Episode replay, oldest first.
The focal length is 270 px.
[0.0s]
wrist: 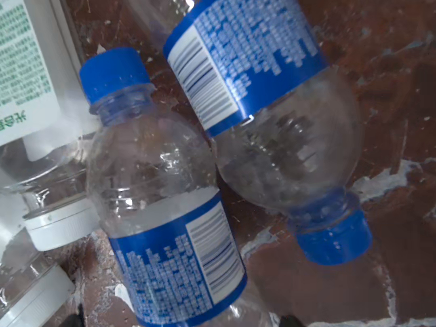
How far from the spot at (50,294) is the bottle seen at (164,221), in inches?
3.5
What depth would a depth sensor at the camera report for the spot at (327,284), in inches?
6.8
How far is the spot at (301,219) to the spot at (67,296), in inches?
5.2
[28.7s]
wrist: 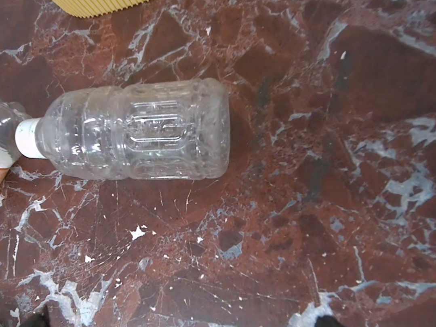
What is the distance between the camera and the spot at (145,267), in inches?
8.2
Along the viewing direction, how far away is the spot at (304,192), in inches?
7.8
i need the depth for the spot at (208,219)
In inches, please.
8.1
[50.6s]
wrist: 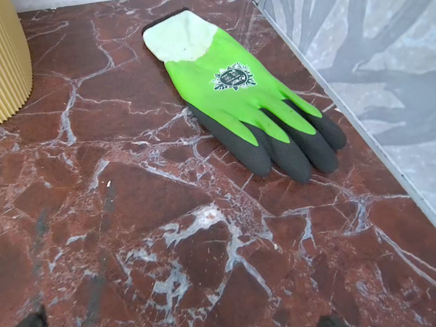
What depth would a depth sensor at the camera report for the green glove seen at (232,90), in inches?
10.8
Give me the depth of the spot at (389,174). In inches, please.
10.6
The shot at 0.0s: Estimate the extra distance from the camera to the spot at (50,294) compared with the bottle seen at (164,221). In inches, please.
1.1
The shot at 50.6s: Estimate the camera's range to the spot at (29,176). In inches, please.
8.3
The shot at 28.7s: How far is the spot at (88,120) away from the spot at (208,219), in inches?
4.2
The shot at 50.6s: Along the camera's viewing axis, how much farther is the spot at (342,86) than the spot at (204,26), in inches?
2.3
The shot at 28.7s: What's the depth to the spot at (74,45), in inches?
9.9
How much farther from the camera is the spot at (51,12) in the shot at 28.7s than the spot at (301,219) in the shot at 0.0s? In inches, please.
5.4
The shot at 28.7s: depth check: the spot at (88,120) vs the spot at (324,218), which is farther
spot at (324,218)
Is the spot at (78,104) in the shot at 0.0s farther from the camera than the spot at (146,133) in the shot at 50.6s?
No.
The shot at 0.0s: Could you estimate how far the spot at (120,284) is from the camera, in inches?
6.6
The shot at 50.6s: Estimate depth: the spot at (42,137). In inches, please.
9.2
